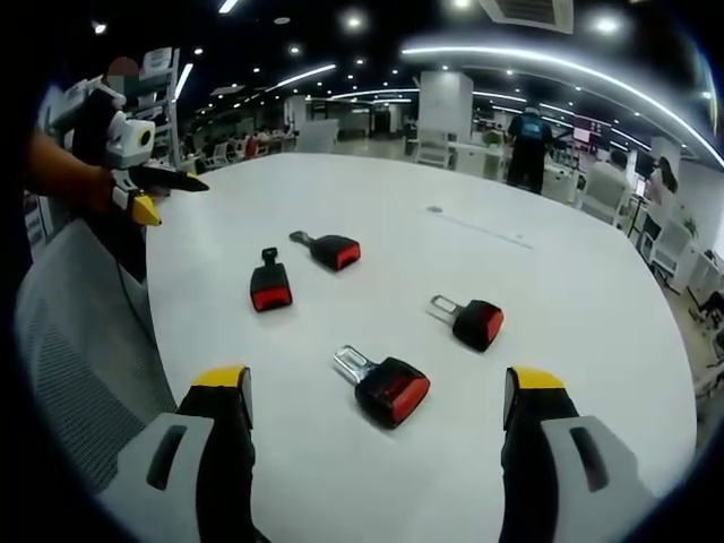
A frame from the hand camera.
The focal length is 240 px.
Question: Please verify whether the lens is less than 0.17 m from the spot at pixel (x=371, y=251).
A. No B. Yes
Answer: A

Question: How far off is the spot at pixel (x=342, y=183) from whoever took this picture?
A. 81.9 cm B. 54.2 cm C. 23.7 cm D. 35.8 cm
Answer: A

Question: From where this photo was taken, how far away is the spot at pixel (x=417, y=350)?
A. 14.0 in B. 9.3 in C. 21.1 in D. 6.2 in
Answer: B

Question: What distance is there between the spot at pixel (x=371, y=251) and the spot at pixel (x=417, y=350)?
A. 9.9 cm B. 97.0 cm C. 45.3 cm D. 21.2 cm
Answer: D

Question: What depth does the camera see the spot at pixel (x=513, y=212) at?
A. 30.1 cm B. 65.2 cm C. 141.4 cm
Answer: B

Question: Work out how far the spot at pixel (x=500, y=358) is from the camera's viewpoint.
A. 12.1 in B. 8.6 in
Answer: B

